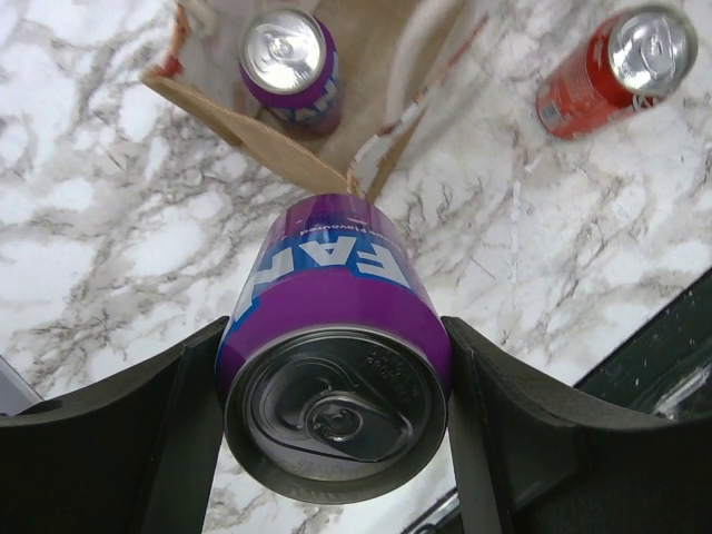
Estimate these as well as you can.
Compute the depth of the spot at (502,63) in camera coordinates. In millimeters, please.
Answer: 377 mm
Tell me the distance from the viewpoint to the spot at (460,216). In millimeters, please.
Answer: 390 mm
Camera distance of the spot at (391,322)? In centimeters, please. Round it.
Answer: 10 cm
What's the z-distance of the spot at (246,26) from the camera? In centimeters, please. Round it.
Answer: 27 cm
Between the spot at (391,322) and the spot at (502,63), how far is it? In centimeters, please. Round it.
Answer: 35 cm
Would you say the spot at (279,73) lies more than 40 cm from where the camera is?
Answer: nope
